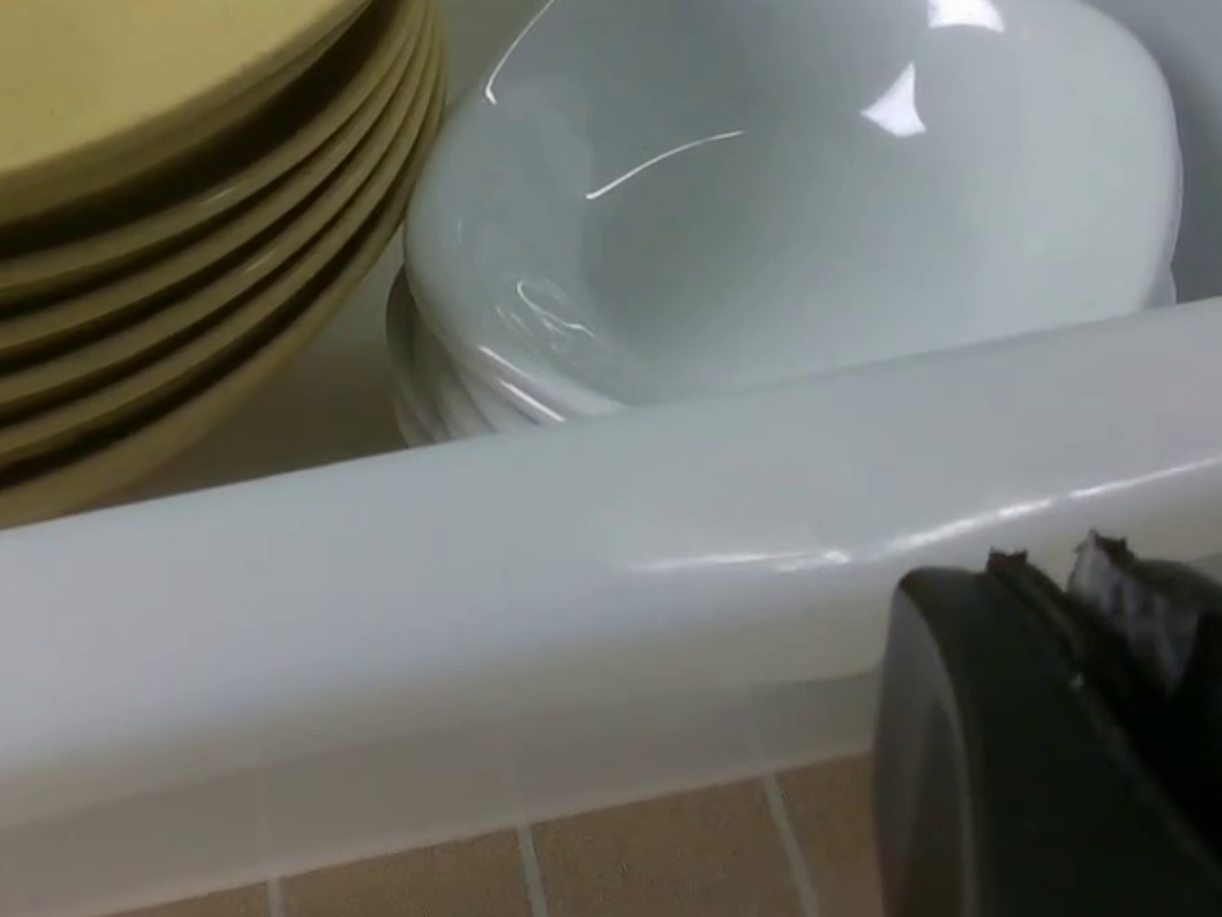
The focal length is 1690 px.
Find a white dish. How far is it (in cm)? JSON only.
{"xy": [808, 154], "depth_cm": 32.8}
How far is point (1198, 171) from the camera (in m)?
0.31
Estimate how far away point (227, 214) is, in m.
0.26
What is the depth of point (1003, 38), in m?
0.32
